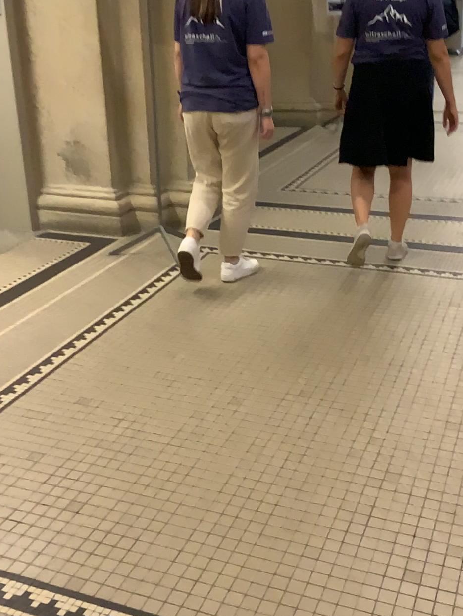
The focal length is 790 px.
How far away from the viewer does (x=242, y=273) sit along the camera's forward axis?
4.06 metres

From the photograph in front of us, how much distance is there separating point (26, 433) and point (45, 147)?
2.53m

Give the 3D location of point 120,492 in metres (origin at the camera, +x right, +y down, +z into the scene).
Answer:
(-0.33, 0.55, 2.42)

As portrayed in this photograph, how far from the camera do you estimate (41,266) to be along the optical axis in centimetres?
430

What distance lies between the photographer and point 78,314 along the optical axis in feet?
12.1

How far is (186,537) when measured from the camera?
223cm

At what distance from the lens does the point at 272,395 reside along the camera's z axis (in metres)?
2.94

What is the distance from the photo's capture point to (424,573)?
205 centimetres

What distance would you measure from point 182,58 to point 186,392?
1.55 metres

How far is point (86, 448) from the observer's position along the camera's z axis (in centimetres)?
265

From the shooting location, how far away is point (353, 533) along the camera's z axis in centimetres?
221

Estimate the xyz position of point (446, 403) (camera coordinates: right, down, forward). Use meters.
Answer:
(0.76, 0.34, 2.83)

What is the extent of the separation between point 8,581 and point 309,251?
2.69 metres

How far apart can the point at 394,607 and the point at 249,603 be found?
347mm

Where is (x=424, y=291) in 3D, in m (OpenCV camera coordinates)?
(0.93, -0.08, 3.80)

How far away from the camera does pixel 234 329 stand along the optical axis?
11.4 ft

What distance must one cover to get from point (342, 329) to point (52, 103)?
239 cm

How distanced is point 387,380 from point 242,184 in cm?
128
